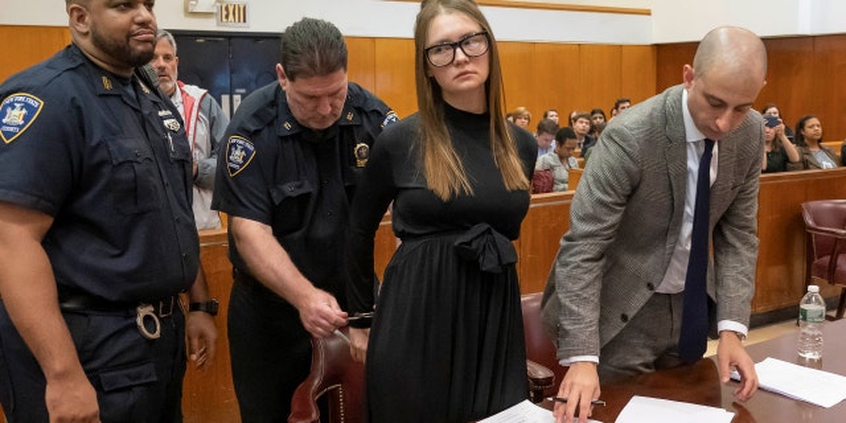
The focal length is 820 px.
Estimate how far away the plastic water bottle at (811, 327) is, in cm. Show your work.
Opposite edges: (814, 284), (808, 360)
Physical span ≈ 20.4 cm
Span in the image = √((814 − 808)² + (360 − 284)²) = 76 px
Distance = focal length × physical span ÷ span in the image = 820 × 20.4 ÷ 76 = 220.1 cm
